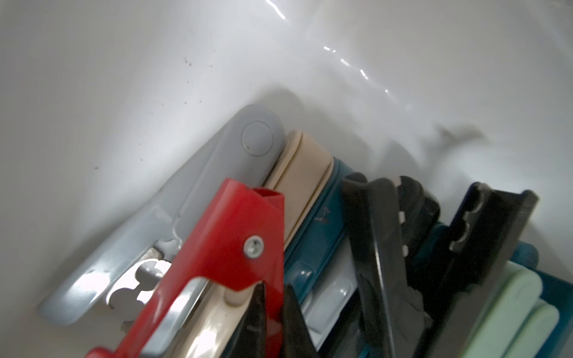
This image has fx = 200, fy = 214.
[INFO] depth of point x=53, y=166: 100 millimetres.
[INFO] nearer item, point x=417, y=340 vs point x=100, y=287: Point x=100, y=287.
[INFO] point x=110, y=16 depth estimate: 96 millimetres.
